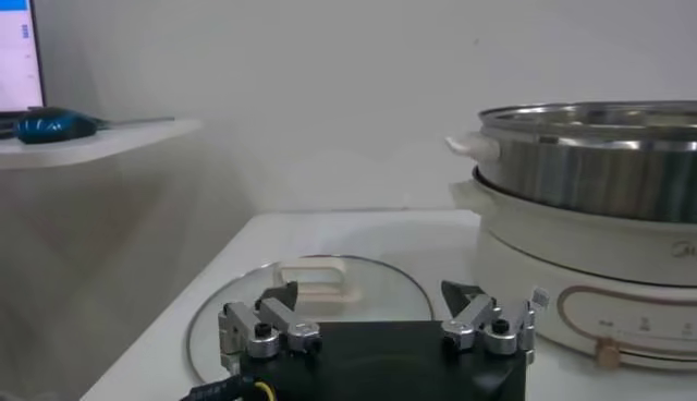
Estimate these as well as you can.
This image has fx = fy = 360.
### Estimate how far from the lens pixel (x=504, y=165) is. Use centimetres. Just the number.
35.4

### In this photo, does pixel (x=341, y=232) lie less than 30 centimeters from the point the shot was taken from?
no

### What distance separates pixel (x=396, y=55) from the camera in centimetres? Just the number.
67.2

### Does pixel (x=271, y=245) sit beyond the 100 centimeters mark from the camera?
no

### Depth reading at pixel (x=570, y=106) in centimetres? Just the number.
49.5

### Along the viewing direction, how far away is pixel (x=395, y=247) in centimetres? Just the number.
58.9

### Depth reading at pixel (x=81, y=53) in centimetres? Just the number.
70.9

